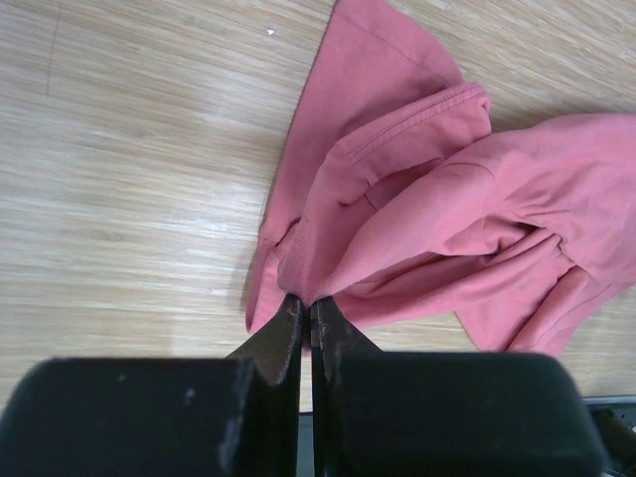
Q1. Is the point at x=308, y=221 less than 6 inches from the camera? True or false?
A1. False

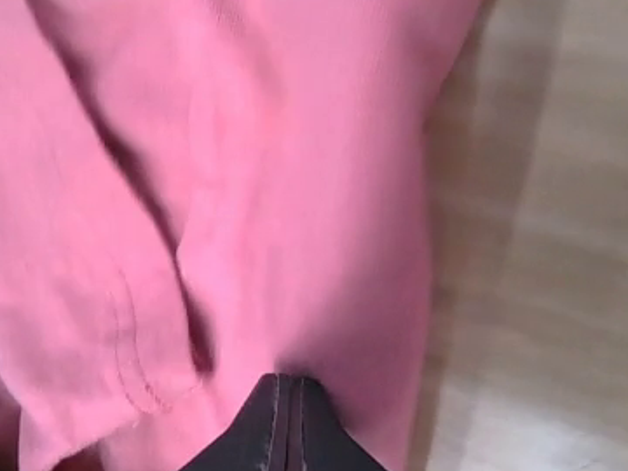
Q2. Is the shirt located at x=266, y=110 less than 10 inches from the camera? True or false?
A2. True

